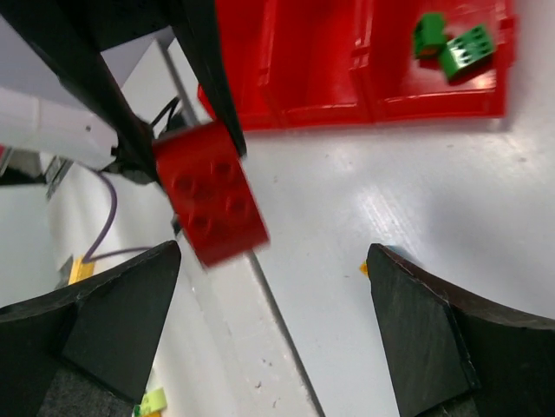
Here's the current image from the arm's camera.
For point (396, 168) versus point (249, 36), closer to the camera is point (396, 168).
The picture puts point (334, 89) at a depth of 42 cm.
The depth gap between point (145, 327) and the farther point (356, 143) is 29 cm.
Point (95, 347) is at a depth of 9 cm.
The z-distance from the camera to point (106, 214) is 76 cm.
